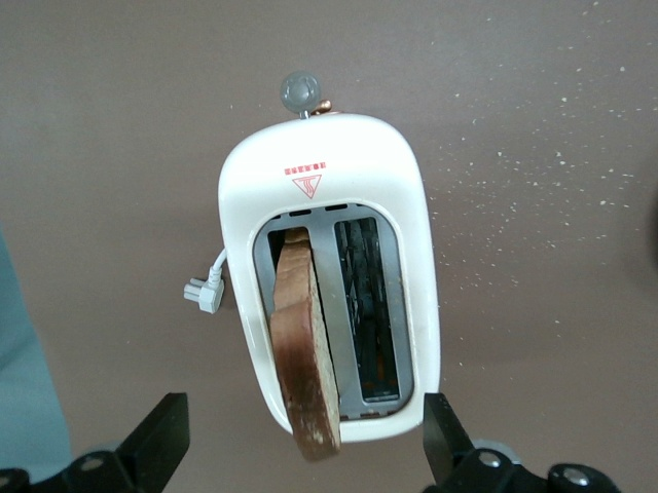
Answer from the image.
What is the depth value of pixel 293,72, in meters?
Around 0.365 m

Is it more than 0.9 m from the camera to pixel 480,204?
No

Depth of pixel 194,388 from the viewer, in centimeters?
Around 46.8 cm

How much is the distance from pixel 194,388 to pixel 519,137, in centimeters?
Around 44.2 cm

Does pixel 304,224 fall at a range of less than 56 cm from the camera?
Yes

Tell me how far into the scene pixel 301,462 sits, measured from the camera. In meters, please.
Around 0.489 m

